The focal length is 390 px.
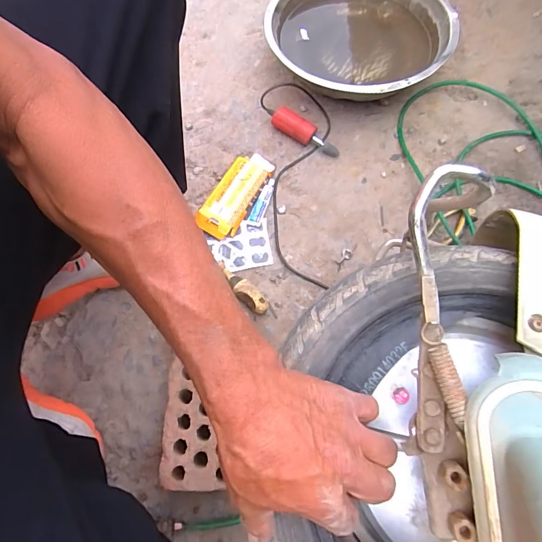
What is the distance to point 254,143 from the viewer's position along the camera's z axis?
780 mm

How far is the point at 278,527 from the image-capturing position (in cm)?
30.9

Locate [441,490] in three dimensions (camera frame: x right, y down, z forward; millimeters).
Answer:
(113, 145, 274)

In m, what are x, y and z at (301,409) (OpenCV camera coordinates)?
(0.020, 0.089, 0.262)

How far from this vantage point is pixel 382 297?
0.335 meters

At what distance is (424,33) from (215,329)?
0.915 metres

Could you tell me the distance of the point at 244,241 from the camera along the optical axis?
0.711 m

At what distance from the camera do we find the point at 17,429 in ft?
1.216

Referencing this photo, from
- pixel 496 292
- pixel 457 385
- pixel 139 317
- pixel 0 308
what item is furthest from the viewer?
pixel 139 317

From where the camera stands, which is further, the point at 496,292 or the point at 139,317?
the point at 139,317

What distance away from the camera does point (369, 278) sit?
13.38 inches

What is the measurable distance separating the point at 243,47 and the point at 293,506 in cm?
89.9

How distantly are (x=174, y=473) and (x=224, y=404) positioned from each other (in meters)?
0.349

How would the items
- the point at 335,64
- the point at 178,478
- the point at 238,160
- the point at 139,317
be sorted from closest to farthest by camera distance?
the point at 178,478, the point at 139,317, the point at 238,160, the point at 335,64

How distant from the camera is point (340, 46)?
834 millimetres

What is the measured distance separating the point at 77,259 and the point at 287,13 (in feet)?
2.336

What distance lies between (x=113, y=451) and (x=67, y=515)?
0.264 metres

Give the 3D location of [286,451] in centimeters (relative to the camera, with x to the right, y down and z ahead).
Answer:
(0.9, 11.0, 24.8)

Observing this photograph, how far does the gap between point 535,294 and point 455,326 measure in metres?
0.073

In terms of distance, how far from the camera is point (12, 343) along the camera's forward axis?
14.80 inches

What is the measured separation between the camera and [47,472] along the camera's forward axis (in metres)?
0.368

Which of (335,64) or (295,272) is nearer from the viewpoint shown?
(295,272)

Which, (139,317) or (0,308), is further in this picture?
(139,317)
